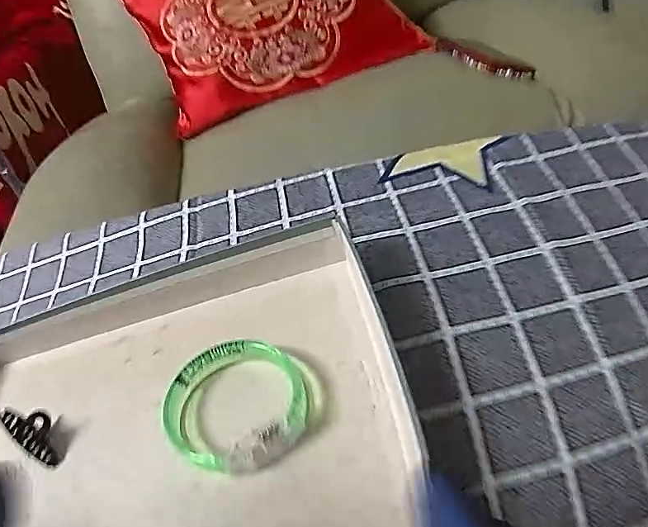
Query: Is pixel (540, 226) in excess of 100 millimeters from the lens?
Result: Yes.
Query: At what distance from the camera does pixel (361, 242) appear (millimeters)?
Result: Approximately 327 millimeters.
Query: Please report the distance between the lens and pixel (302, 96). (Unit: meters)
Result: Approximately 0.706 meters.
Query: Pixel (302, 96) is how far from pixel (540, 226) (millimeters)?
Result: Approximately 482 millimeters.
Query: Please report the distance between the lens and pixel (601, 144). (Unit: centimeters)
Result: Approximately 35.0 centimeters.
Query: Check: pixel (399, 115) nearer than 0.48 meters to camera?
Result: No.
